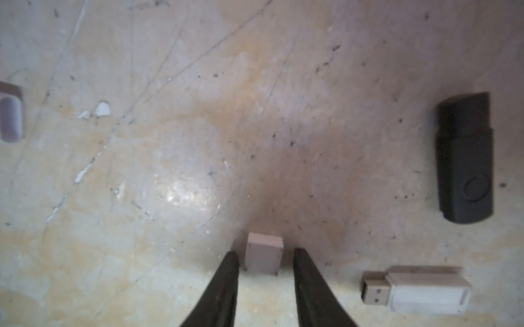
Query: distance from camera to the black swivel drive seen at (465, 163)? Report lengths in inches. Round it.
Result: 3 inches
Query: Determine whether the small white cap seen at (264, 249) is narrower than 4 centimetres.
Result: yes
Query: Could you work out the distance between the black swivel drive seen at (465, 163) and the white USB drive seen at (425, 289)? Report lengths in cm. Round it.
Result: 6 centimetres
